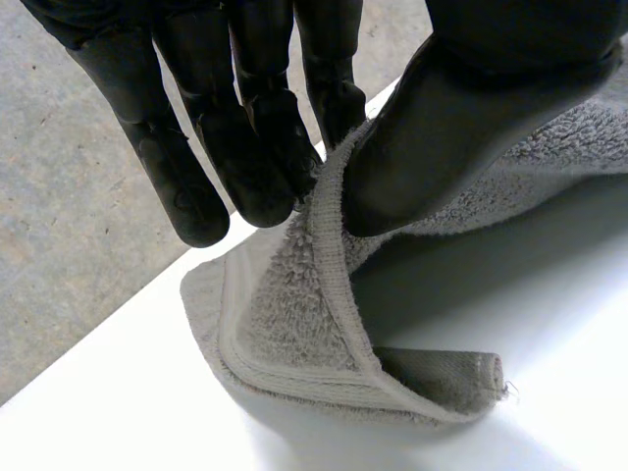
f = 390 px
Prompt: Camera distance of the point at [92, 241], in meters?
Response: 0.552m from the camera.

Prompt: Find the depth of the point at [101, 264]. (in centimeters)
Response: It's about 56.1cm away.

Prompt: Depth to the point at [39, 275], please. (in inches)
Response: Looks like 20.6in.

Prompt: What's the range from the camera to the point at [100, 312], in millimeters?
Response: Looks like 565mm.

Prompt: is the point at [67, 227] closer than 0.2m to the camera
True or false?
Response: False

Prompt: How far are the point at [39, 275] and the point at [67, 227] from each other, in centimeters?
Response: They're about 7.4cm apart.

